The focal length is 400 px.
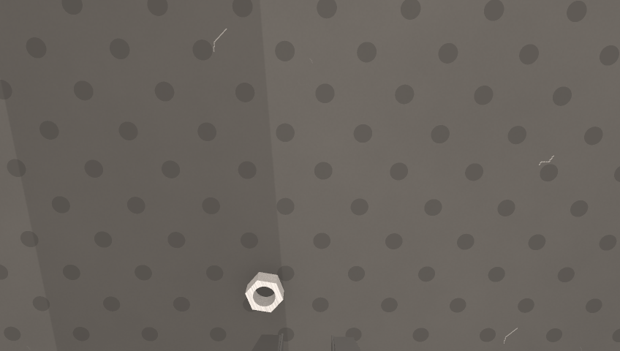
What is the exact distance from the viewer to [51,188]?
5.84 inches

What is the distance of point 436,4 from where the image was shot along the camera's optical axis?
13.4cm

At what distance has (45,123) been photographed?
5.60 inches

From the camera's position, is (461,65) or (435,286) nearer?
(461,65)

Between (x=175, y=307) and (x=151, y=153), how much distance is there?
2.52 inches

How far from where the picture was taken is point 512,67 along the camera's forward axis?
139 millimetres

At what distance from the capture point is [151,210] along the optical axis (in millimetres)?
151

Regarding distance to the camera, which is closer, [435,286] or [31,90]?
[31,90]

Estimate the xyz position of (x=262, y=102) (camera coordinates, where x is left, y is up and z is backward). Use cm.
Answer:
(1.7, 2.6, -14.1)

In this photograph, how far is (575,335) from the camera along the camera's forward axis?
0.168 metres

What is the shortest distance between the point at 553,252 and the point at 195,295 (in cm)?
14.4

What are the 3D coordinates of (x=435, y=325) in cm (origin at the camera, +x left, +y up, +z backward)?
(-5.2, -6.2, -16.6)

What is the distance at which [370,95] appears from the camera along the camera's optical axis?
0.463ft

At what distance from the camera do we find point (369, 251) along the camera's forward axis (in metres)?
0.157

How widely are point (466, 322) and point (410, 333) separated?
0.023 meters

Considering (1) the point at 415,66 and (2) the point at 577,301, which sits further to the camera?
(2) the point at 577,301

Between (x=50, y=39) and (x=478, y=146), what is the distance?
155 mm

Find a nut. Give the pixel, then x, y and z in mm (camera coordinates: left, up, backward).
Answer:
[262, 300], at (19, -50, -158)
